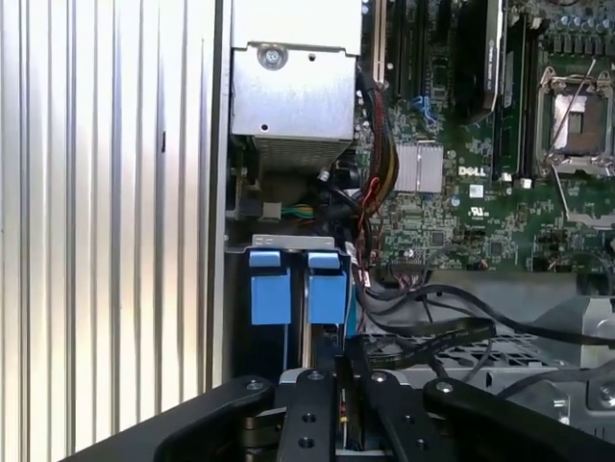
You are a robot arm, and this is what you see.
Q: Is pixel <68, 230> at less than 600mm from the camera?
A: Yes
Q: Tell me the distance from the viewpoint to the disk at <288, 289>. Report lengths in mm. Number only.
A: 204
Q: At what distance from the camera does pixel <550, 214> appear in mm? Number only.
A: 362
